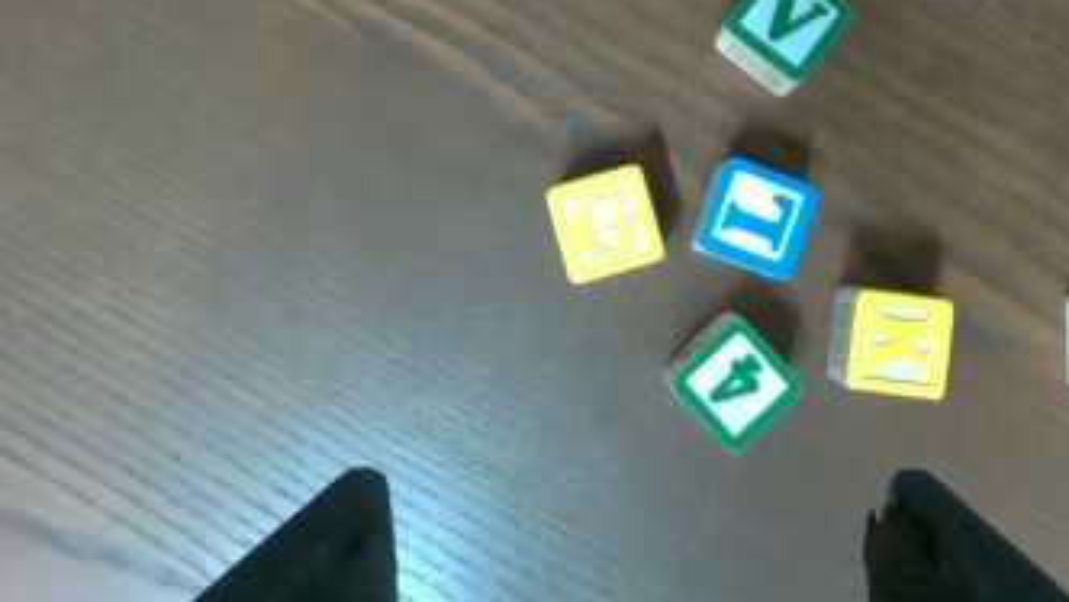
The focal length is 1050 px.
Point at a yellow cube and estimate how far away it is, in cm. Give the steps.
Pixel: (600, 207)
Edges: (557, 238), (653, 211)
Size in the image = √((653 - 557)² + (238 - 211)²) = 100 px
Physical size ≈ 3.0 cm
Depth = focal length × physical size / size in the image = 1050 × 3.0 / 100 = 31.5 cm
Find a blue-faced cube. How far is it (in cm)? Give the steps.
Pixel: (764, 204)
Edges: (706, 200), (806, 236)
Size in the image = √((806 - 706)² + (236 - 200)²) = 106 px
Physical size ≈ 3.2 cm
Depth = focal length × physical size / size in the image = 1050 × 3.2 / 106 = 31.7 cm
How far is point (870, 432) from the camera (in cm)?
34.5
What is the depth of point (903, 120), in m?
0.35
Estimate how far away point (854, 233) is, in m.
0.35
